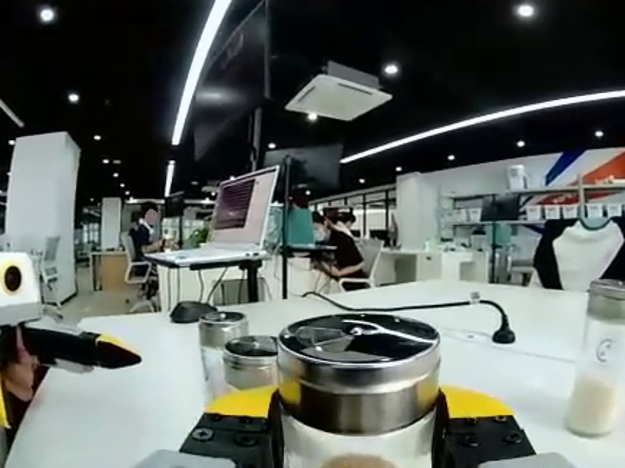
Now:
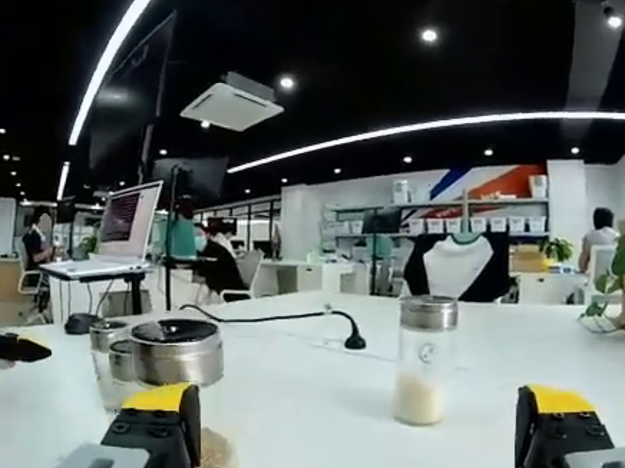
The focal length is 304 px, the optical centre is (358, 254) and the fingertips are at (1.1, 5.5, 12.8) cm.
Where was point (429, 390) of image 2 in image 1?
[609, 393]
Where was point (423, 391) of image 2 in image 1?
[604, 395]
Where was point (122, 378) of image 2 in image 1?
[239, 386]
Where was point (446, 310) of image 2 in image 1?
out of view
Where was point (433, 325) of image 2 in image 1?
[624, 316]
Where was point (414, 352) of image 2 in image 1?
[594, 349]
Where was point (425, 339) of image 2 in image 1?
[607, 333]
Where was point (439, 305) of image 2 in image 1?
out of view
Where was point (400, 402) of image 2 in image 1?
[575, 408]
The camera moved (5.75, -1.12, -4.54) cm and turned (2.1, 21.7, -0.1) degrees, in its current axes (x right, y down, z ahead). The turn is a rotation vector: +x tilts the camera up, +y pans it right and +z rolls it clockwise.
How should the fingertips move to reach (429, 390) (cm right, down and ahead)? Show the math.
Same point in image 1: (609, 393)
Lens distortion: too large to triangulate
Depth by eye ≈ 24.8 cm
Right of the camera ≈ 6.3 cm
Down from the camera ≈ 12.2 cm
From the fingertips = (right, down, depth) − fingertips = (6.3, 12.2, 24.8) − (1.1, 5.5, 12.8) = (5.2, 6.7, 12.0) cm
Would closing now pinch that exact spot? no
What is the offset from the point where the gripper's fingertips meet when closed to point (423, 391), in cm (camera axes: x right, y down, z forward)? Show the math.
Same point in image 1: (604, 395)
Lens distortion: too large to triangulate
Depth by eye ≈ 24.9 cm
Right of the camera ≈ 5.8 cm
Down from the camera ≈ 12.3 cm
From the fingertips = (right, down, depth) − fingertips = (5.8, 12.3, 24.9) − (1.1, 5.5, 12.8) = (4.7, 6.8, 12.1) cm
Would closing now pinch that exact spot? no
